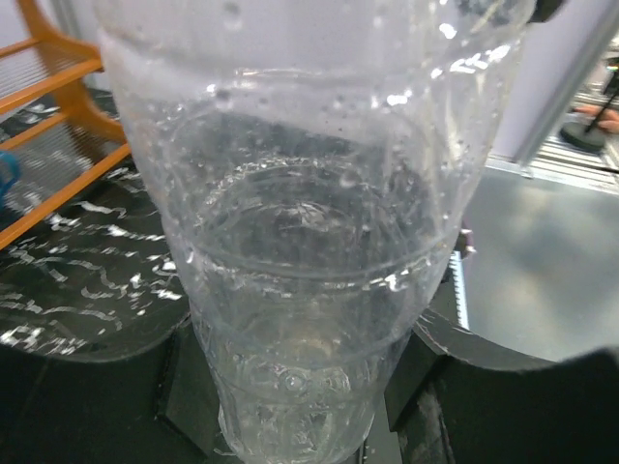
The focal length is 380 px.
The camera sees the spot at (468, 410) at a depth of 64mm.
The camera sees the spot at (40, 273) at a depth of 502mm.
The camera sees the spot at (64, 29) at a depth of 798mm.
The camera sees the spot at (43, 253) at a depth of 523mm.
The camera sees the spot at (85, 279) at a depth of 503mm.
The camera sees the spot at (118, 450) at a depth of 60mm.
